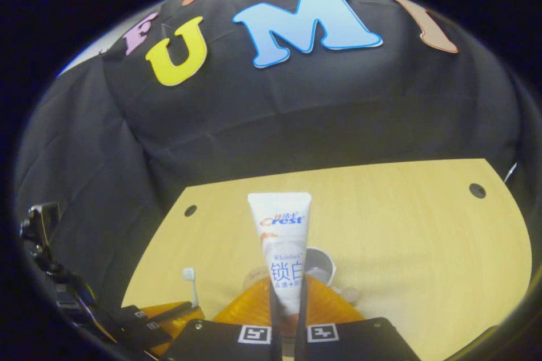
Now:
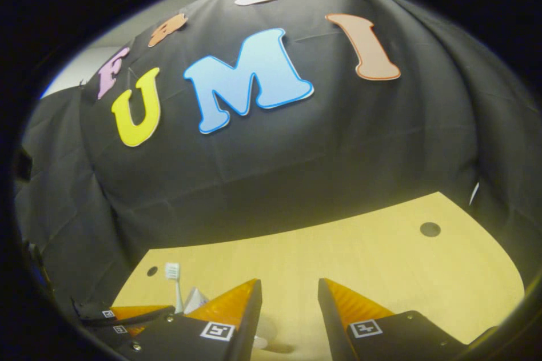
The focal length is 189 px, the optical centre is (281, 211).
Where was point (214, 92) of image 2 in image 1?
[271, 32]
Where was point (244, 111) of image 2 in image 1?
[308, 49]
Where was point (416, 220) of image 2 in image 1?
[466, 179]
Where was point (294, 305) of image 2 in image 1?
[356, 242]
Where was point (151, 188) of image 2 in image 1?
[193, 124]
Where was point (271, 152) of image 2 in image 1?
[335, 90]
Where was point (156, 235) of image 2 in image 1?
[194, 171]
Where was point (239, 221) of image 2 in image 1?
[292, 156]
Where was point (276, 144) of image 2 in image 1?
[341, 82]
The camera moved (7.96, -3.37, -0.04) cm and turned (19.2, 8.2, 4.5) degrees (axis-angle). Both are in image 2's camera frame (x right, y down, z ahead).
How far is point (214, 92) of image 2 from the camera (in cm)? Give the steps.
Match in image 1: (271, 32)
Lens distortion: too large to triangulate
Depth ≈ 41.9 cm
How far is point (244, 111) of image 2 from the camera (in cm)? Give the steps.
Match in image 1: (308, 49)
Lens distortion: too large to triangulate
Depth ≈ 43.7 cm
